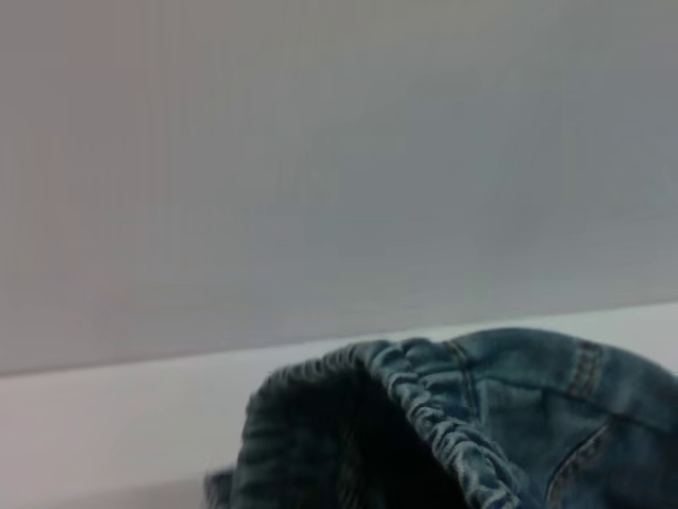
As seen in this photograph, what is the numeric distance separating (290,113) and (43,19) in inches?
4.40

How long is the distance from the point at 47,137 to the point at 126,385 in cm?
14.2

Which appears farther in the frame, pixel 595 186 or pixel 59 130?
pixel 595 186

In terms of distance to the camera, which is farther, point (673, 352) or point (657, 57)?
point (673, 352)

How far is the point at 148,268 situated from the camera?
34.7cm

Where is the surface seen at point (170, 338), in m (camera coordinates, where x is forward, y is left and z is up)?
(0.377, 0.094, -0.048)

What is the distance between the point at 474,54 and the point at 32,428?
11.34 inches

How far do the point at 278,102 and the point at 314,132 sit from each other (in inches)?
0.98

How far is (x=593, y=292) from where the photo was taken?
45.9 centimetres

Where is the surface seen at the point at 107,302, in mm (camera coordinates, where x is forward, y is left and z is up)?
(353, 122, -25)

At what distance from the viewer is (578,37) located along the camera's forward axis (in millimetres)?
327

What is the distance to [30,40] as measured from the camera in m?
0.265

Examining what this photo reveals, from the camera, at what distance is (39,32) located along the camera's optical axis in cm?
26.4

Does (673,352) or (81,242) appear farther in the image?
(673,352)

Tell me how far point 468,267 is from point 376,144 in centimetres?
11.8

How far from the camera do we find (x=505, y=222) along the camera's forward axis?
395 millimetres

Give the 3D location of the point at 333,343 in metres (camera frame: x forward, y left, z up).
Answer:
(0.410, -0.001, -0.055)

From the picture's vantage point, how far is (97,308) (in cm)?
35.3

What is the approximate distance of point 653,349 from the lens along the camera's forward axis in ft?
1.438

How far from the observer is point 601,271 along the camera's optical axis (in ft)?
1.472

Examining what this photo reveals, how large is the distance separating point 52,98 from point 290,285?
6.41 inches
